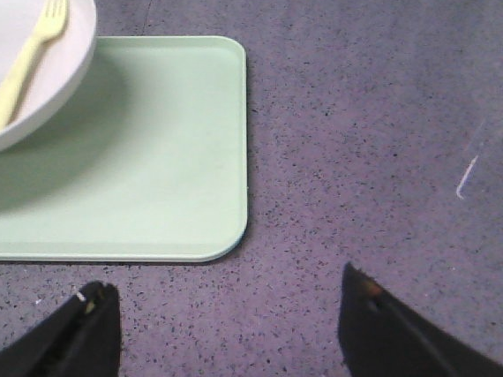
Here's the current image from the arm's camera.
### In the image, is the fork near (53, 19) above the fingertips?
yes

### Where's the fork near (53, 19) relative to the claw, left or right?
left

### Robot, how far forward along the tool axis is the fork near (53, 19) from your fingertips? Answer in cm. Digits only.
29.2

